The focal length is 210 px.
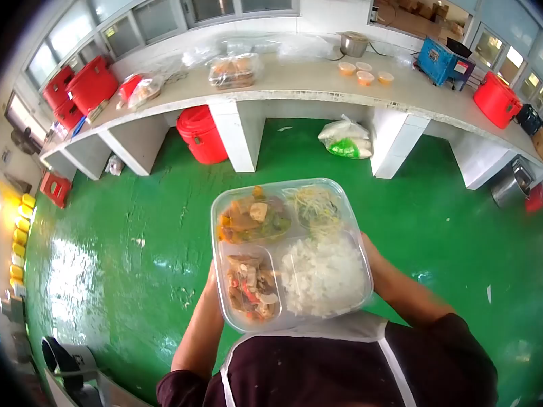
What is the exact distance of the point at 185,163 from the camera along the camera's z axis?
71.66 inches

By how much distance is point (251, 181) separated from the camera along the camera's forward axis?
5.258ft

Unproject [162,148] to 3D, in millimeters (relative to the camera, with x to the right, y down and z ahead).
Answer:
(-1200, -601, 2002)

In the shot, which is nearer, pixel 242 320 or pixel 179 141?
pixel 242 320

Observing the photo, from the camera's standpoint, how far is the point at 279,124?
189.6cm

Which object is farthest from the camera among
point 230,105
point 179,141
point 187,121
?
point 179,141

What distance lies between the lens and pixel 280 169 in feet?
5.330

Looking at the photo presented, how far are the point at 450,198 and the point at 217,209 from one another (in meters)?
2.242

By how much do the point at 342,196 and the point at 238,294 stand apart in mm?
236

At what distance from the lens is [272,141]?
1.817 m

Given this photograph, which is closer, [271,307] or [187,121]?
[271,307]

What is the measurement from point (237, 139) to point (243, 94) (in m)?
0.341

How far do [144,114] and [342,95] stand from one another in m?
1.157

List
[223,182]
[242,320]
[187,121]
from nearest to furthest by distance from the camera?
1. [242,320]
2. [187,121]
3. [223,182]

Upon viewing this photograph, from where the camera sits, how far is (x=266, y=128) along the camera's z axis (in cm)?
191.8

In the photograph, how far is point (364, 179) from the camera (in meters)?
1.614

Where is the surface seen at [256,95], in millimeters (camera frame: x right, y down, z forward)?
(-88, -563, 980)

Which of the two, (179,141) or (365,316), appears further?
(179,141)

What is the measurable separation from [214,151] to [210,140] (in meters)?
0.094

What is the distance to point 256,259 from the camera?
315 millimetres

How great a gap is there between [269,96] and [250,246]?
911mm

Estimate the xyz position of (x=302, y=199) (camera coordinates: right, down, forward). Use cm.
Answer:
(5.3, -0.6, 35.1)

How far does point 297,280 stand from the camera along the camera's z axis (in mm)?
280
